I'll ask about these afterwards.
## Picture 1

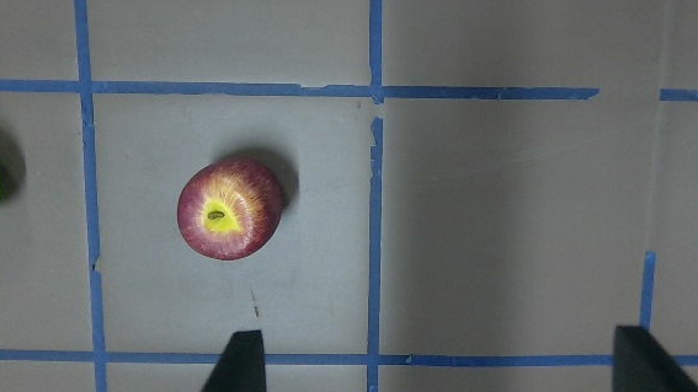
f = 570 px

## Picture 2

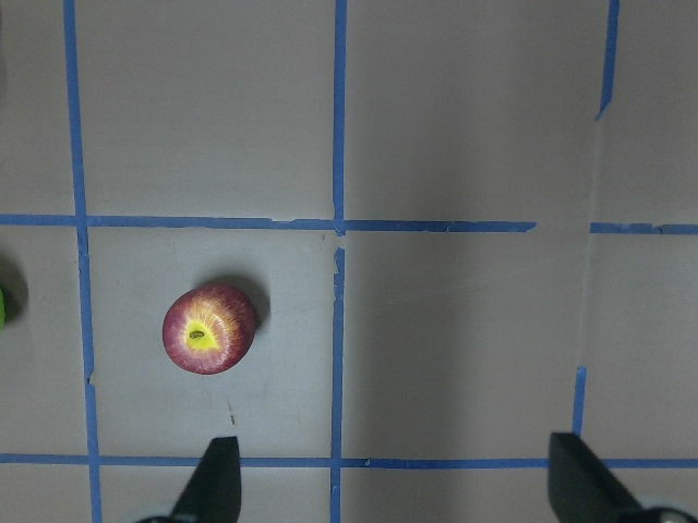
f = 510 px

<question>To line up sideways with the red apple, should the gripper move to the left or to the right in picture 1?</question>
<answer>Left</answer>
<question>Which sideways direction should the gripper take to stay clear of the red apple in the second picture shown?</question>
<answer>Right</answer>
